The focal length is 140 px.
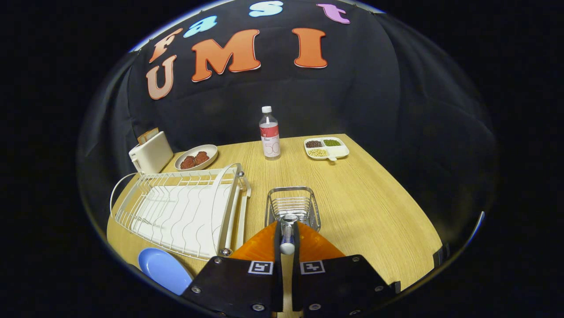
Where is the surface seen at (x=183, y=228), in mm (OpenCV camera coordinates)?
(-229, 163, 231)

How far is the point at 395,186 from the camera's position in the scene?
0.998 feet

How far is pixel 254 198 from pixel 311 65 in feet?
2.118

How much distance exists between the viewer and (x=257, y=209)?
292mm

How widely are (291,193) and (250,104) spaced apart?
1.636 feet

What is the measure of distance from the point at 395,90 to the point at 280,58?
1.991 feet

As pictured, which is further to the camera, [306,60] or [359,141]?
[359,141]

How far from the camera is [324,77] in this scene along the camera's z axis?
525 millimetres

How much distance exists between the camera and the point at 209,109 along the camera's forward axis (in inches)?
22.82

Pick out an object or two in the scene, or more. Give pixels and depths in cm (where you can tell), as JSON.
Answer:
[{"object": "small wire basket", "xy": [293, 205]}, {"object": "wooden table", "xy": [365, 198], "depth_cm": 28.7}]

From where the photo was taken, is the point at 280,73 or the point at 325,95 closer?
the point at 280,73

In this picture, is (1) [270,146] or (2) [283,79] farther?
(2) [283,79]

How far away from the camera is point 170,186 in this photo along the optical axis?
1.208 ft

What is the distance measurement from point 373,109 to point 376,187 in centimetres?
52.1

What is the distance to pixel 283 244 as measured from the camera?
99 millimetres

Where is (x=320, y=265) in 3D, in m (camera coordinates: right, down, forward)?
(0.020, 0.067, 0.062)

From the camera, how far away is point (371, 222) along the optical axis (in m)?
0.228

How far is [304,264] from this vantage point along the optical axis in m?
0.065
